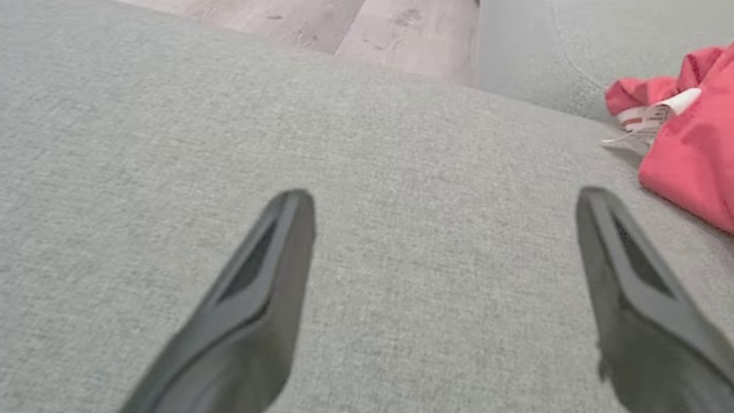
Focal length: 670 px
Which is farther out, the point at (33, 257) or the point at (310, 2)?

the point at (310, 2)

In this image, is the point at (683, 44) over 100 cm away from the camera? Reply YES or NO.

NO

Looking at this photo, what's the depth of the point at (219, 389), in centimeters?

approx. 7.7 cm

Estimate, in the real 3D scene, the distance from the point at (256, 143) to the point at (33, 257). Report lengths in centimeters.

approx. 10.5 cm

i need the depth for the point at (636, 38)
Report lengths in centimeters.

approx. 64.6 cm

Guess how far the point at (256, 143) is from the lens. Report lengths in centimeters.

approx. 29.9 cm

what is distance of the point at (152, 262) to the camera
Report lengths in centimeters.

approx. 22.9 cm

